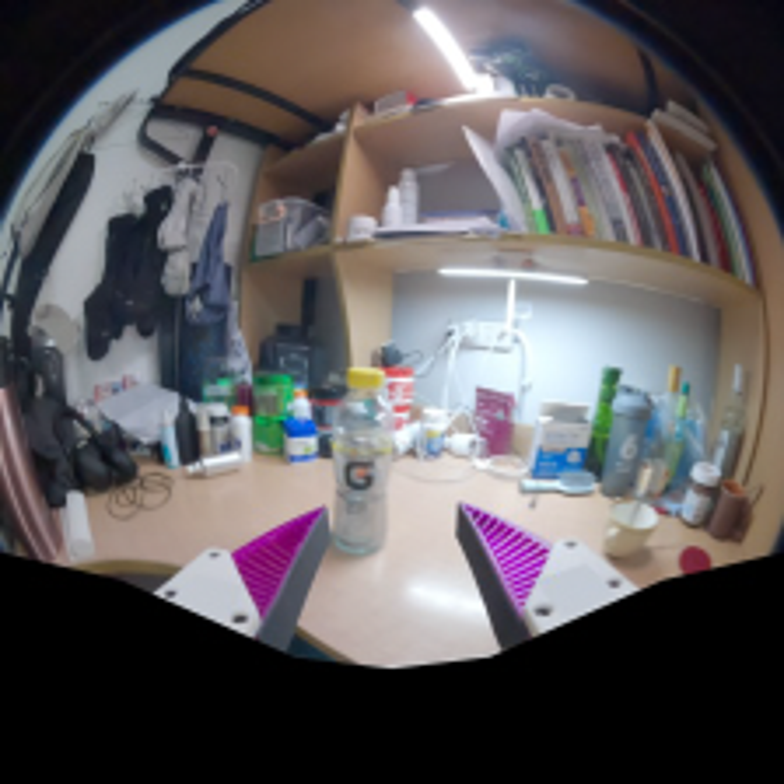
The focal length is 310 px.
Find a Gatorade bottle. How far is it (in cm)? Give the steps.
Location: (362, 439)
Edges: (334, 462), (390, 462)
Size in pixels = 390 - 334 = 56 px
Physical size ≈ 6.4 cm
Depth = focal length × physical size / size in pixels = 310 × 6.4 / 56 = 35.4 cm
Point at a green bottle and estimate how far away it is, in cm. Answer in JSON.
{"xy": [603, 418], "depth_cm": 55.7}
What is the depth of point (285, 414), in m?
0.635
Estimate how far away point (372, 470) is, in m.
0.335
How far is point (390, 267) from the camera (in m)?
0.772
